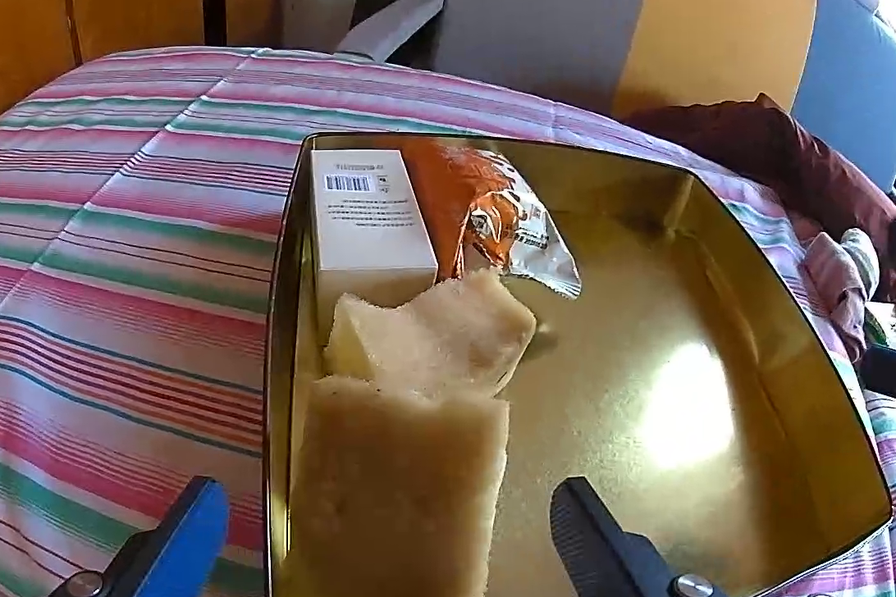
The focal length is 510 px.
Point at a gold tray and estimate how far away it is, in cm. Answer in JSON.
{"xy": [688, 386], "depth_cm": 23.4}
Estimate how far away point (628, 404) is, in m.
0.224
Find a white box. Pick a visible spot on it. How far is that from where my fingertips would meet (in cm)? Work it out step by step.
Where the fingertips would meet: at (388, 474), depth ≈ 13.1 cm
White box: at (373, 249), depth ≈ 20.4 cm
Forward = object depth − fingertip depth = 20.4 − 13.1 = 7.3 cm
Right of the fingertips ≈ -0.6 cm
Down from the fingertips ≈ -7.3 cm
Straight-line distance = √(forward² + right² + down²) = √(7.3² + (-0.6)² + (-7.3)²) = 10.3 cm
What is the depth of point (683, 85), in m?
0.764
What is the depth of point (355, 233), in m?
0.209
